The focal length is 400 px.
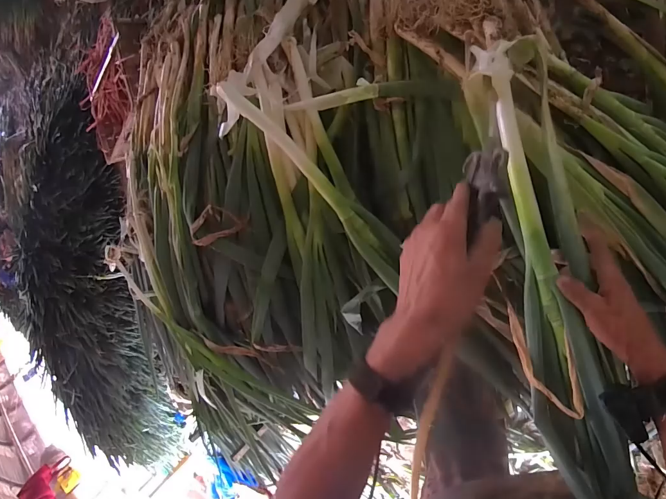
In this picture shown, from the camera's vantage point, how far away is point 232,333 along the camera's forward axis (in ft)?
2.61

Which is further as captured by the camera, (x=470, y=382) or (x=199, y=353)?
(x=199, y=353)

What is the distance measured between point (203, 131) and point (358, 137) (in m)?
0.32

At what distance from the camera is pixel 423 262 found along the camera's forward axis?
0.33 meters

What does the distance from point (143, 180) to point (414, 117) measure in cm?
64.5

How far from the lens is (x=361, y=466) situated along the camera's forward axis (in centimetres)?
30.7

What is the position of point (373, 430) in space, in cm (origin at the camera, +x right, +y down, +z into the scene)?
(2.7, 15.6, 31.7)

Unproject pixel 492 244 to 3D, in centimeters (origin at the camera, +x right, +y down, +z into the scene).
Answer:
(14.0, -0.5, 32.8)

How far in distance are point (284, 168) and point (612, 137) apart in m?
0.52

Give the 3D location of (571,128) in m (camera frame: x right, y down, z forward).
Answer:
(0.336, -0.185, 0.480)

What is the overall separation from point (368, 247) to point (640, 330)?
420 millimetres

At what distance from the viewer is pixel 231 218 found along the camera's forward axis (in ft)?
2.32

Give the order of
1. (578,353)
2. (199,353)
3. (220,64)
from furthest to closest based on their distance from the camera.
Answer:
1. (199,353)
2. (220,64)
3. (578,353)

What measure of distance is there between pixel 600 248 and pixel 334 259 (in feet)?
1.42

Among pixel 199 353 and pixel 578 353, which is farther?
pixel 199 353

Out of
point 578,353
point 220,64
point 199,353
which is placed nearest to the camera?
point 578,353

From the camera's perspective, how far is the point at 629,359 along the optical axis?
290 mm

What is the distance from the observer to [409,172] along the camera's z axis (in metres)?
0.59

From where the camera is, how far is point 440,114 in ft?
1.84

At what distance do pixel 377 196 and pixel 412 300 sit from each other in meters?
0.35

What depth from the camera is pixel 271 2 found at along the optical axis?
0.67 meters

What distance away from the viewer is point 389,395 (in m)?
0.32
